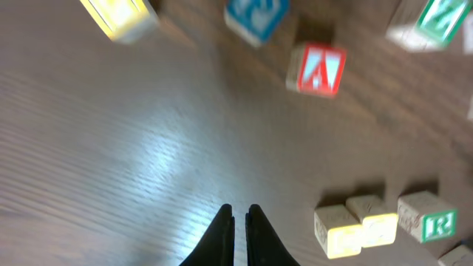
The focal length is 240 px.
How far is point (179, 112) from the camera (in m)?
0.191
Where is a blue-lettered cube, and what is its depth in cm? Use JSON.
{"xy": [253, 15], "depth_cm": 14.8}
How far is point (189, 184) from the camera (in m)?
0.208
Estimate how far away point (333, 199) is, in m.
0.224
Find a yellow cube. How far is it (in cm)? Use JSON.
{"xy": [366, 207], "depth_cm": 21.0}
